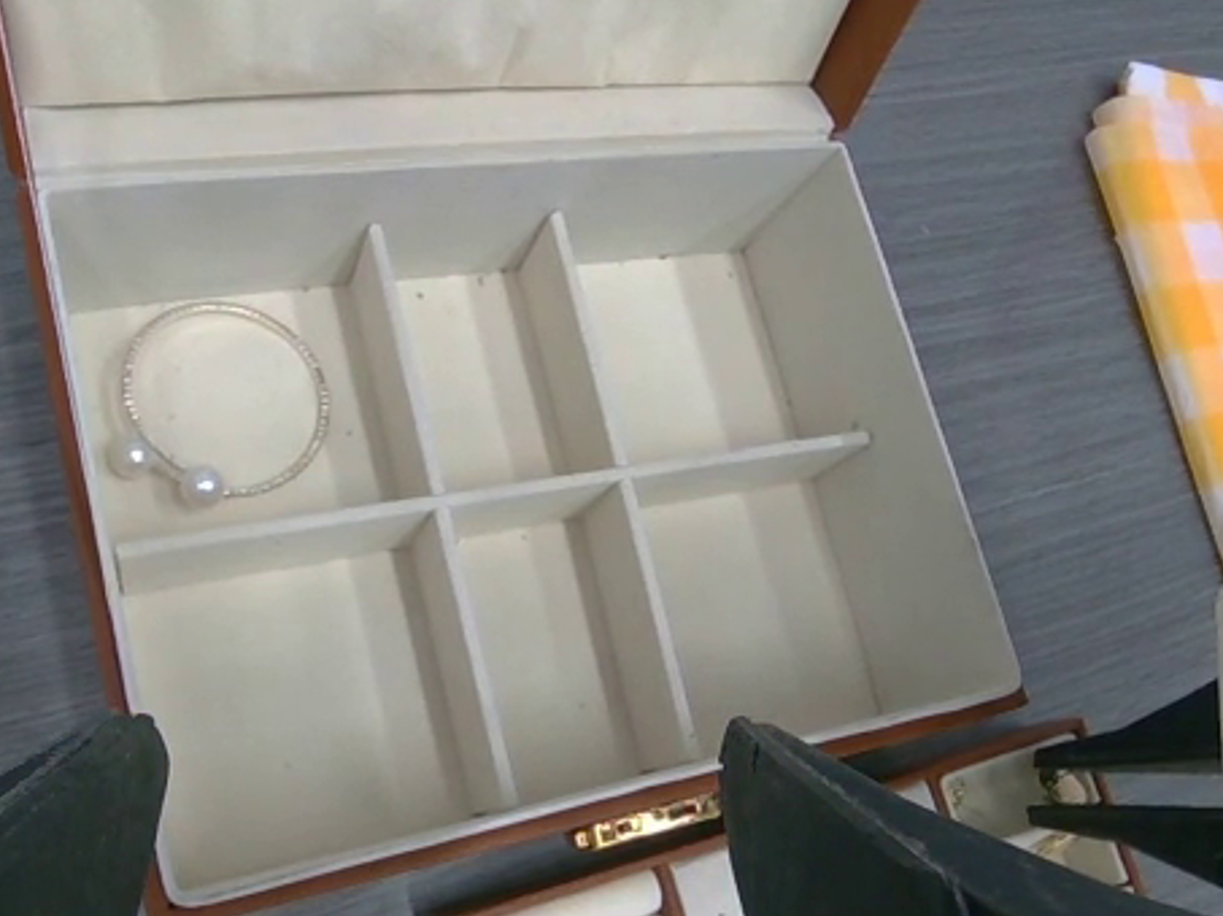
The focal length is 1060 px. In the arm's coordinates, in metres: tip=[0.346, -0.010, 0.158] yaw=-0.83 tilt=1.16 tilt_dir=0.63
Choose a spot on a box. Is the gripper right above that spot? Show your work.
Box: pixel (630, 495)
Going straight down, the gripper lands at: (316, 815)
Gap right in the picture ≈ 0.077 m
Gap up in the picture ≈ 0.083 m
Picture right, in the arm's axes = (cos(yaw), sin(yaw)) = (cos(-0.83), sin(-0.83)) = (0.675, -0.738)
Picture up, in the arm's axes = (-sin(yaw), cos(yaw)) = (0.738, 0.675)
Move = gap right * picture right + gap up * picture up = 0.077 * (0.675, -0.738) + 0.083 * (0.738, 0.675) = (0.113, -0.001) m
New position = tip + move = (0.346, -0.010) + (0.113, -0.001) = (0.459, -0.011) m
Distance to move = sqrt(0.113^2 + (-0.001)^2) = 0.113 m
Lined up (within 0.02 m)? 0.113 >= 0.02, so no
